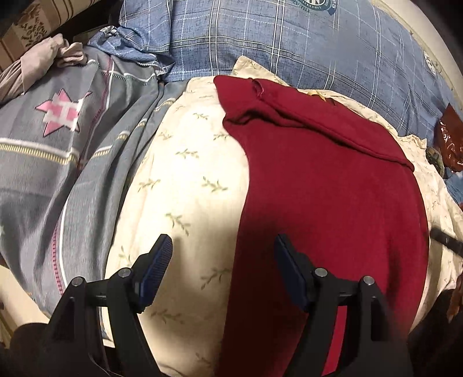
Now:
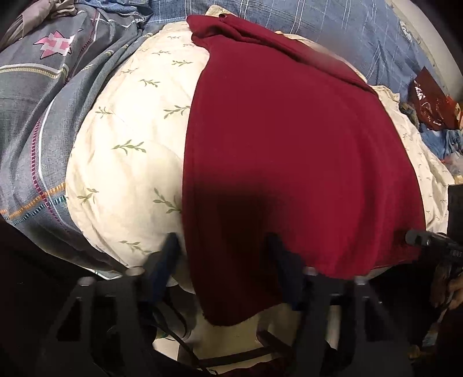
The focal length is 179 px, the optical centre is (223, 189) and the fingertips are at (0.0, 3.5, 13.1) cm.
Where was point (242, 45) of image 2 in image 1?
[283, 134]
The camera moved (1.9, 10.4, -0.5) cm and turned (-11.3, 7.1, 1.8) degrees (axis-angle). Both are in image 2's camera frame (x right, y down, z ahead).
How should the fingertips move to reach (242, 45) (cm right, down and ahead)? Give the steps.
Same point in image 1: (283, 134)
Lens distortion: too large to triangulate
Depth by eye: about 19.1 cm
Right of the camera: about 2.7 cm
Down from the camera: about -20.3 cm
Offset = (right, down, depth) - fingertips = (2.7, -20.3, 19.1) - (0.0, 3.5, 13.1) = (2.7, -23.8, 6.0) cm
Between the fingers? no
